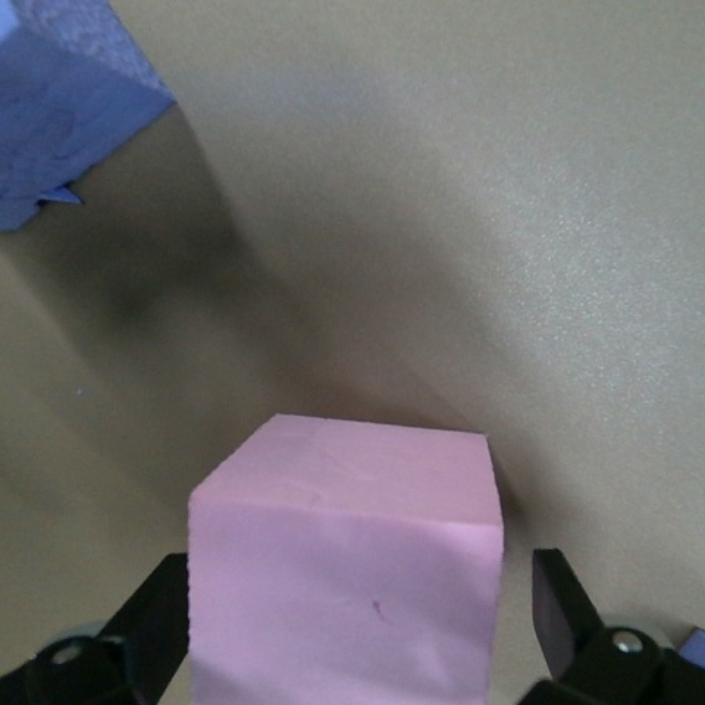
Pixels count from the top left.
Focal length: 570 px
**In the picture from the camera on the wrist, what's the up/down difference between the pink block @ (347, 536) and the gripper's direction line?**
32 mm up

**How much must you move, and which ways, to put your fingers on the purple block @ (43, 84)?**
64 mm to the left, then 120 mm up, then 33 mm back

